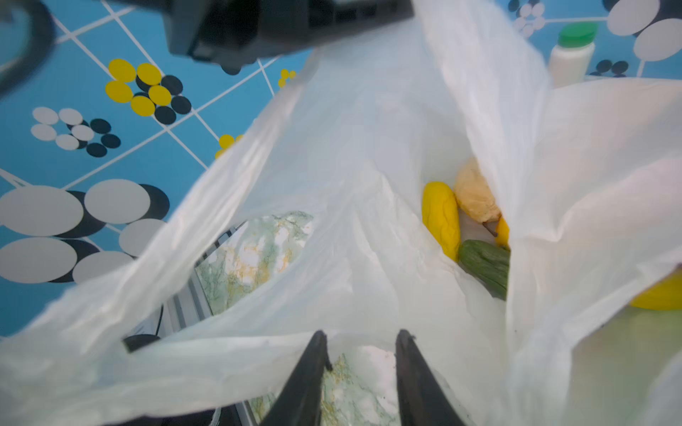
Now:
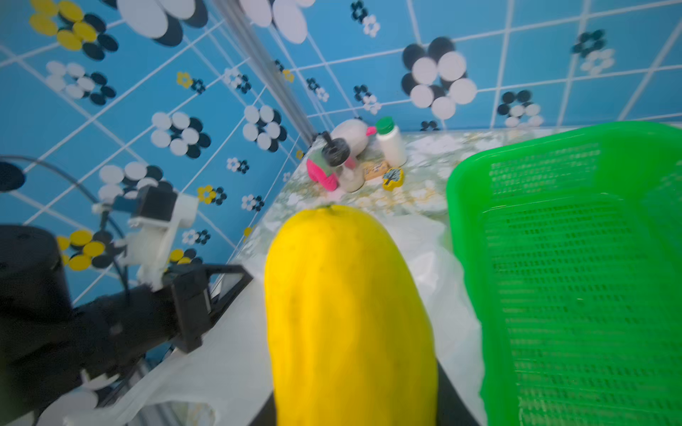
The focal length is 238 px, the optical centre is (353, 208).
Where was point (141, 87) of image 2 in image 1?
out of view
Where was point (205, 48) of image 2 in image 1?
out of view
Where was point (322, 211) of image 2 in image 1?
moved
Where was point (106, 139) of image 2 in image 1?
out of view
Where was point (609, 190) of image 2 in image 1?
out of view
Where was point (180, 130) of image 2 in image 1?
out of view
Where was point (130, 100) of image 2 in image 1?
out of view
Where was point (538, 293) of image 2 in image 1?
out of view
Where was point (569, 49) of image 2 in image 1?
out of view
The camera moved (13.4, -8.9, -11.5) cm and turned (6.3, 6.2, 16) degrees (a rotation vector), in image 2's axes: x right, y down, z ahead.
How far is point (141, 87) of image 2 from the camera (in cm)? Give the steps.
In image 1: out of view, so can't triangulate
Estimated depth ≈ 49.3 cm
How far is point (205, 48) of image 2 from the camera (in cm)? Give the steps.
In image 1: out of view, so can't triangulate
Estimated depth ≈ 57.5 cm
